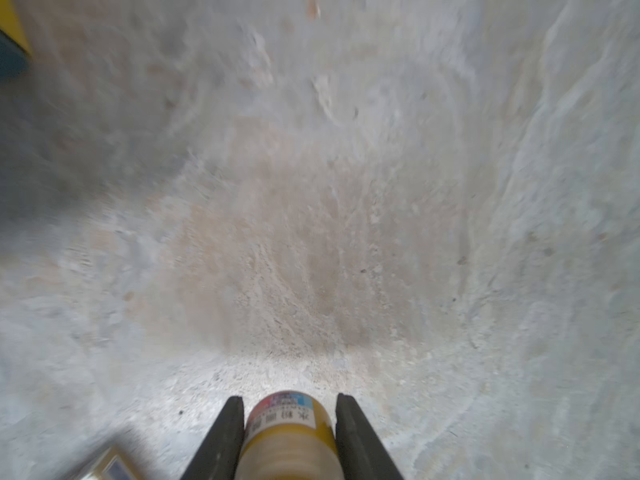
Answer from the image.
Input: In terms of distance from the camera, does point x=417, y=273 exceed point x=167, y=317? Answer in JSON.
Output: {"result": true}
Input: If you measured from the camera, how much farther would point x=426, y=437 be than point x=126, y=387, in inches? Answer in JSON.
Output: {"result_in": 1.1}
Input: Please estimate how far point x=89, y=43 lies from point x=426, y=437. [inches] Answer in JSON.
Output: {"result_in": 10.4}
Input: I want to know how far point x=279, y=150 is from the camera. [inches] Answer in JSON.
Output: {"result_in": 5.7}
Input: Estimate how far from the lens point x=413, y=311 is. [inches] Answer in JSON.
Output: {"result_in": 6.1}
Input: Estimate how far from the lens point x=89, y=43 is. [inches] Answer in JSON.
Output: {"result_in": 5.0}
